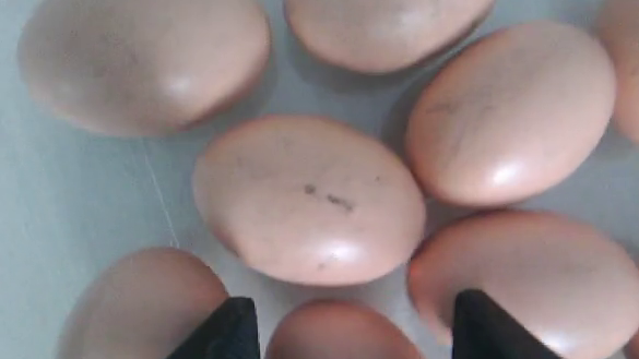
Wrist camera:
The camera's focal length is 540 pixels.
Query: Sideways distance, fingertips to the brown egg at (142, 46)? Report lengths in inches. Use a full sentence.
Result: The off-center distance of the brown egg at (142, 46) from the gripper centerline is 1.8 in left.
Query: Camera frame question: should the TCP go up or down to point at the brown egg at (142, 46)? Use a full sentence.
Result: The gripper, to aim squarely at the brown egg at (142, 46), must move in the image up.
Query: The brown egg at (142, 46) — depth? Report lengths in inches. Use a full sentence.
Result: The distance from the camera to the brown egg at (142, 46) is 4.6 in.
